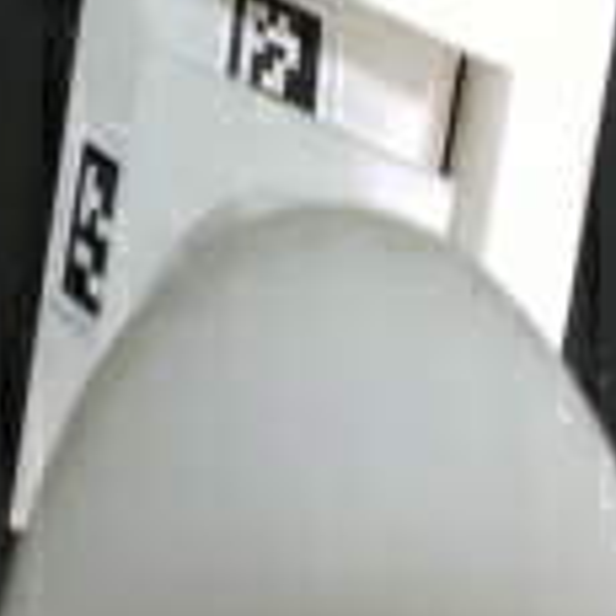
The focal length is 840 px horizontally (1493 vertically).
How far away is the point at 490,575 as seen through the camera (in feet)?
0.22

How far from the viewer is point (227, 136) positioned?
0.453 ft

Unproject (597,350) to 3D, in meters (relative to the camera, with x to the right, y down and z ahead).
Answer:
(0.073, 0.006, 0.218)

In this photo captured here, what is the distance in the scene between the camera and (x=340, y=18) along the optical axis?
18.6 cm

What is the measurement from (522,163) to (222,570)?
128 mm

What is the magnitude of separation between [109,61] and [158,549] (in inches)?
4.93

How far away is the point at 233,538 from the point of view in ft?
0.21

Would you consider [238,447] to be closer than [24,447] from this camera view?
Yes

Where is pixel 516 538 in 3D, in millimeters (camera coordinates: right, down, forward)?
(16, 10, 67)

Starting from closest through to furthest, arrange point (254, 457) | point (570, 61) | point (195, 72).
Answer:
point (254, 457) < point (195, 72) < point (570, 61)

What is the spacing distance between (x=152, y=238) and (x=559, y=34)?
0.09m

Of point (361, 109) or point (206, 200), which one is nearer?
point (206, 200)

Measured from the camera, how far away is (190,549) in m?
0.06

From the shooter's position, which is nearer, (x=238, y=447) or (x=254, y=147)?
(x=238, y=447)

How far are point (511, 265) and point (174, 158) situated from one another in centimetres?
7.8

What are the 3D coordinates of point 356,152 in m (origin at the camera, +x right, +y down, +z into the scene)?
(0.008, -0.015, 0.143)

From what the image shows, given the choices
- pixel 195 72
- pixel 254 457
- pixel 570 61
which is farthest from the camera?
pixel 570 61

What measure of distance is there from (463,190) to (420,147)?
0.42 inches

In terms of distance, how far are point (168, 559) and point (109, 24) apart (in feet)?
0.42

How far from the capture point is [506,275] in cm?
18.0

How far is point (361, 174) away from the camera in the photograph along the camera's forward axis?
14.3 cm

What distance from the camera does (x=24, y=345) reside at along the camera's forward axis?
0.20m

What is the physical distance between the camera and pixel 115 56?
0.18m
